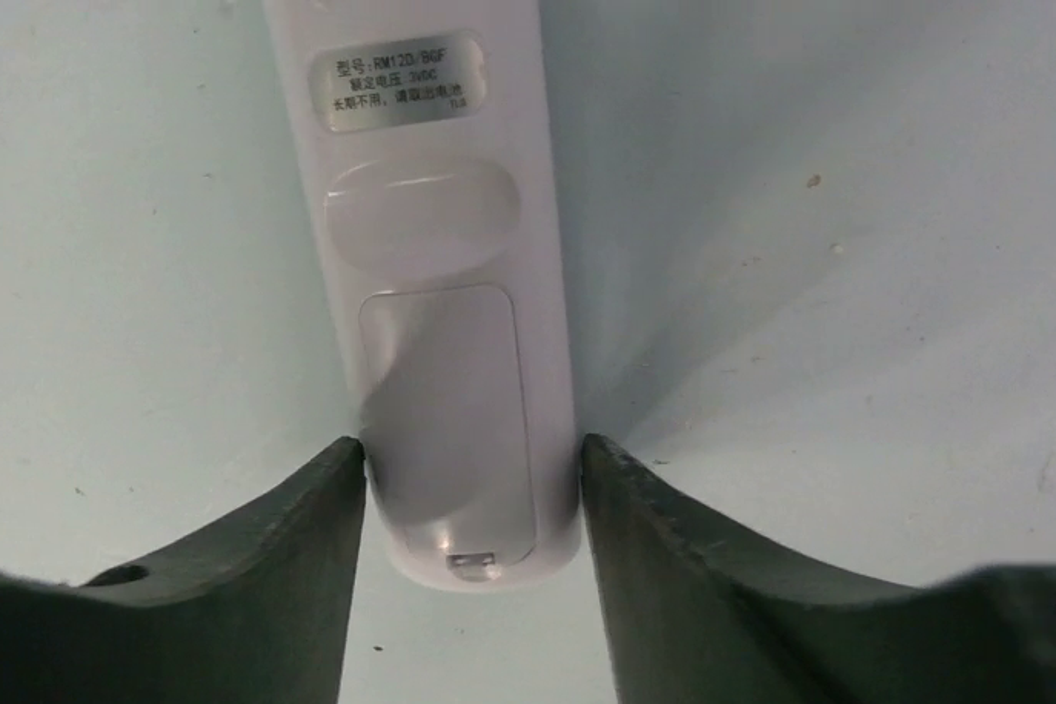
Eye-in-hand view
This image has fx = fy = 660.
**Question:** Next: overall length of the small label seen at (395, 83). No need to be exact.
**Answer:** Approx. 3 cm.

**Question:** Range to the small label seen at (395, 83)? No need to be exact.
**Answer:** Approx. 10 cm.

